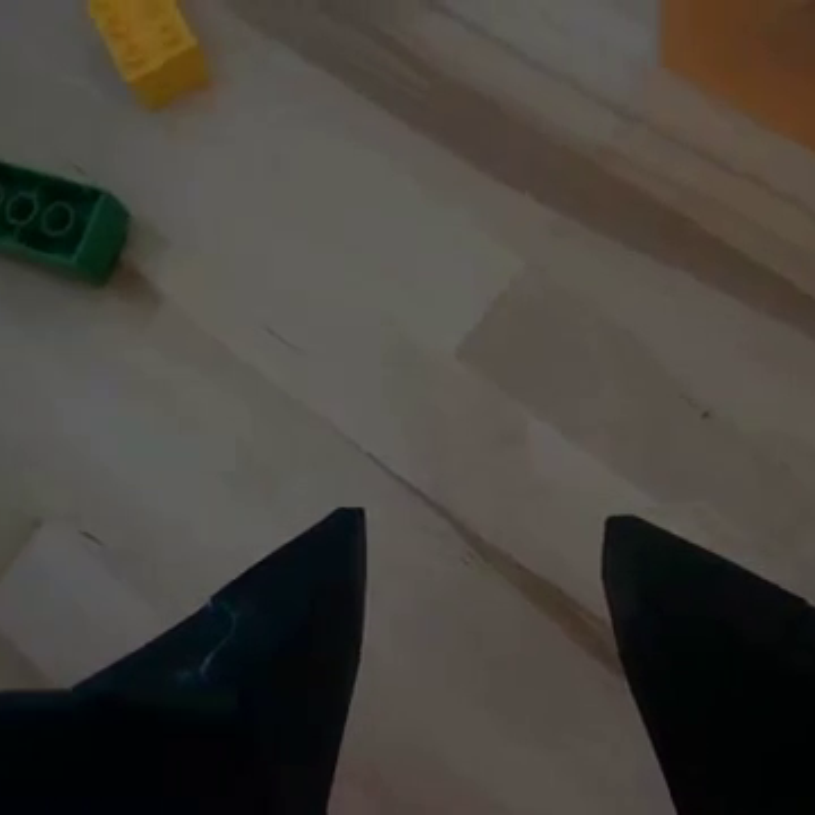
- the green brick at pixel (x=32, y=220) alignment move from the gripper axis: 156 mm to the left, then 27 mm up
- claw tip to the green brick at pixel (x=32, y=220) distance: 241 mm
